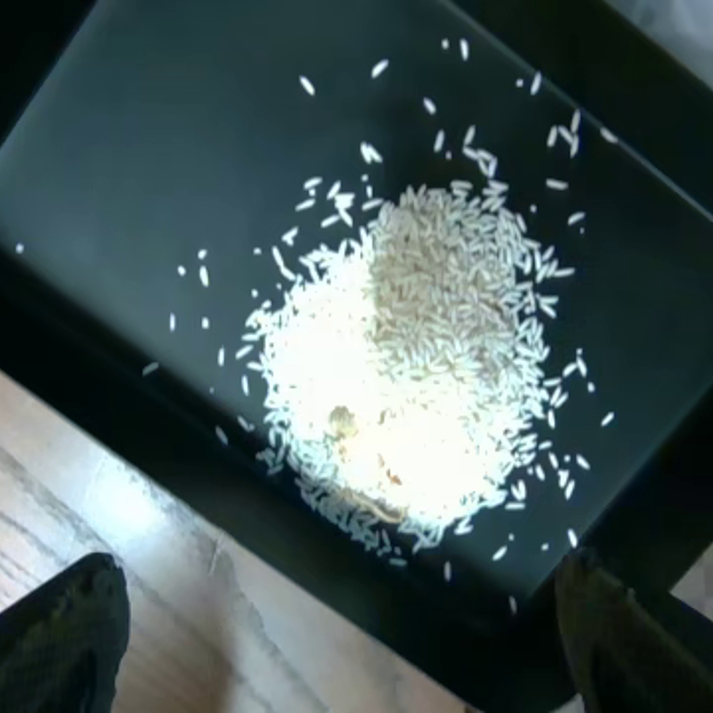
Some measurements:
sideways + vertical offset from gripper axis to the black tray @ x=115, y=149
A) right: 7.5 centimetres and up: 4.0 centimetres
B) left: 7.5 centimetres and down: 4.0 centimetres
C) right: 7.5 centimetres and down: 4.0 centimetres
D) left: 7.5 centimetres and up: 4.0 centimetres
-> D)
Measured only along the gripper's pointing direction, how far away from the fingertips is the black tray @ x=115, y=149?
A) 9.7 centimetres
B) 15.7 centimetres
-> B)
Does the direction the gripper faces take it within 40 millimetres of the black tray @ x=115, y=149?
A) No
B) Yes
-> A)
